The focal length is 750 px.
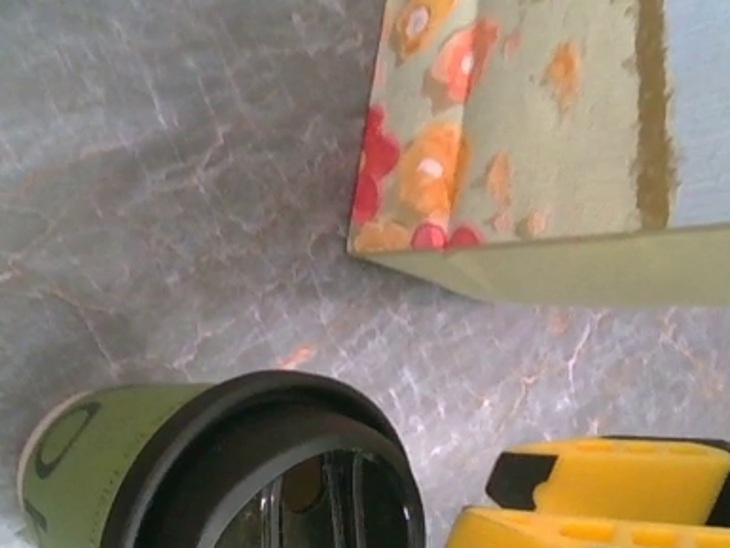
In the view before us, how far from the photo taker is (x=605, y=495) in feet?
0.659

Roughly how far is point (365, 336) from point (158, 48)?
0.149m

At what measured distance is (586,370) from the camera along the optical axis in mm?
465

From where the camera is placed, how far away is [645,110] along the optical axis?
0.236 meters

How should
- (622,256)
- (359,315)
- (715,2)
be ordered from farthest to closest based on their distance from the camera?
(359,315) > (622,256) > (715,2)

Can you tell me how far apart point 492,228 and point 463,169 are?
0.030 m

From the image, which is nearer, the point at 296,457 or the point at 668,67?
the point at 296,457

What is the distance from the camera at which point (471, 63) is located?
303 millimetres

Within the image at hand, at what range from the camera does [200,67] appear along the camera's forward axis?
288 mm

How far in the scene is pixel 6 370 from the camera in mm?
236

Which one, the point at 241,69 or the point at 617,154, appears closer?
the point at 617,154

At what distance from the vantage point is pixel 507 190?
27.5 centimetres

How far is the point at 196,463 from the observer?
0.156m

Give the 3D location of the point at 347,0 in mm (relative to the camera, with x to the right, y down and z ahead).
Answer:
(-8, -121, 340)

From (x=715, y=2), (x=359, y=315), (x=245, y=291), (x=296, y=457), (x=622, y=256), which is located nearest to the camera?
(x=296, y=457)

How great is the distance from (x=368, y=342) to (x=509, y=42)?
141 millimetres

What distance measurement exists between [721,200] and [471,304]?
0.187m

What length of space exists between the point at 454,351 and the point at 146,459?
245 millimetres

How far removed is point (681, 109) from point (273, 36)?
6.44 inches

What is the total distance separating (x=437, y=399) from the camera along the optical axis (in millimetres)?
373

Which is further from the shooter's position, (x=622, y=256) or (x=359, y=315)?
(x=359, y=315)

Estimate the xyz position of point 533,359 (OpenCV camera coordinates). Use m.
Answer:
(0.096, 0.049, 0.428)

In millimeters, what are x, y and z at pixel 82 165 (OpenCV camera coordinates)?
(-97, -37, 256)
